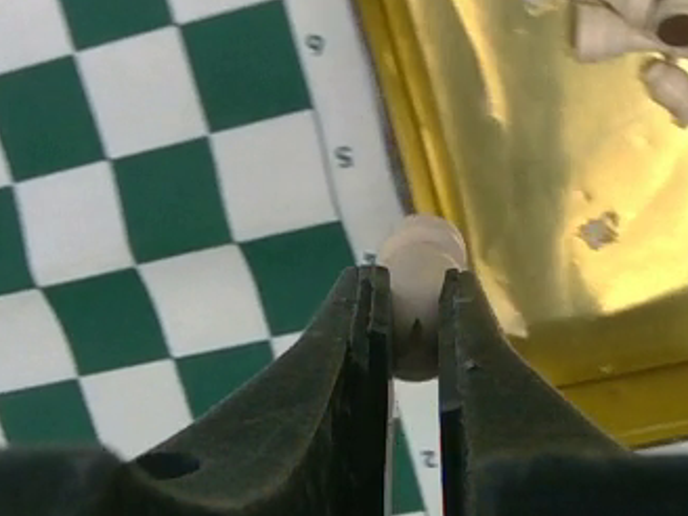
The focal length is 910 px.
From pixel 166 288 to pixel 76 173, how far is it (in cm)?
5.0

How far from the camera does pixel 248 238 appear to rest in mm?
314

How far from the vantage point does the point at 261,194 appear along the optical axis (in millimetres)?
308

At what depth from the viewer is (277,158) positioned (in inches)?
11.94

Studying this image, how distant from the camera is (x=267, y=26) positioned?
0.956 ft

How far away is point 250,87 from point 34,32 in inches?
2.96

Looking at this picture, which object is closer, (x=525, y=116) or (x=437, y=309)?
(x=437, y=309)

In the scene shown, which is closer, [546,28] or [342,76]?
[546,28]

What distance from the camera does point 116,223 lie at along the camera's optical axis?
1.059 ft

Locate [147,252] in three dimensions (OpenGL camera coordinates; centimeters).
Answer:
(-6.6, 0.3, -32.4)

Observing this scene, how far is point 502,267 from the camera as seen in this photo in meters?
0.30

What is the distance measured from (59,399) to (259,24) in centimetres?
15.7

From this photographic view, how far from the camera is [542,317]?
298 mm

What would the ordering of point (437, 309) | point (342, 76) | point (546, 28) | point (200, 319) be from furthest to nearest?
1. point (200, 319)
2. point (342, 76)
3. point (546, 28)
4. point (437, 309)

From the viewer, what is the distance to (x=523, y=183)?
0.29m

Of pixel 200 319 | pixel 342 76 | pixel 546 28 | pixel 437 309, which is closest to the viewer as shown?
pixel 437 309

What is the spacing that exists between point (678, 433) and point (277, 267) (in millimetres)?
139

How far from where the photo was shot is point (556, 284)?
293mm

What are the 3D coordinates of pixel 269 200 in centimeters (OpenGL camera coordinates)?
(-2.4, 2.0, -30.8)

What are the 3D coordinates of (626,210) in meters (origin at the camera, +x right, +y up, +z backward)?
(0.090, 0.015, -0.281)

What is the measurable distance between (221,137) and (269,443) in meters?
0.23

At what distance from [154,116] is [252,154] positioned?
3.5 centimetres

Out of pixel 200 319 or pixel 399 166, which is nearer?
pixel 399 166
